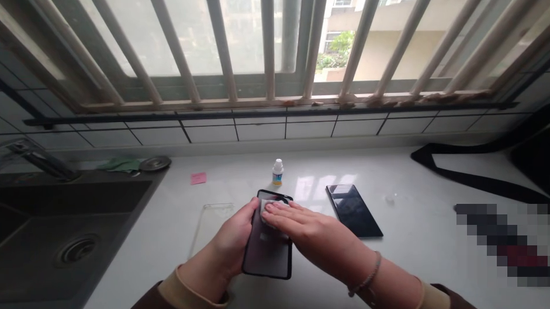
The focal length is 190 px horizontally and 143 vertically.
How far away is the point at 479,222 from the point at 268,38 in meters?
0.67

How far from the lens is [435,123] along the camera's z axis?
0.61 meters

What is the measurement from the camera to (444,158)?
1.807 feet

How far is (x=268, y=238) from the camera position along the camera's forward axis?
302 millimetres

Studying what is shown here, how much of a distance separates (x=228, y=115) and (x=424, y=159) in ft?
2.03

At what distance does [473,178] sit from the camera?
20.04 inches

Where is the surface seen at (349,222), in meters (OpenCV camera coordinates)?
(0.157, 0.190, 0.401)

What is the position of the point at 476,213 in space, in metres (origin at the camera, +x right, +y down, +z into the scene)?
(0.416, 0.162, 0.403)

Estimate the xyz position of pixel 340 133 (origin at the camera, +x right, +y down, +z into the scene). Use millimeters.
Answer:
(206, -89, 600)

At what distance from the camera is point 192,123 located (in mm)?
531

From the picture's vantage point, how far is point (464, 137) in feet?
2.10

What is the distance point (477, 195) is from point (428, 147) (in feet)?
0.80

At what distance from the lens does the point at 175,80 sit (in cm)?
45.1

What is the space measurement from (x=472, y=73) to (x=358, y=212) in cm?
57.3

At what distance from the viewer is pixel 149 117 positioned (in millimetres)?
507

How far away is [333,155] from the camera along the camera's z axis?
586mm

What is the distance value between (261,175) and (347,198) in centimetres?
37.9

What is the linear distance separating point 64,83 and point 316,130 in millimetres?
666
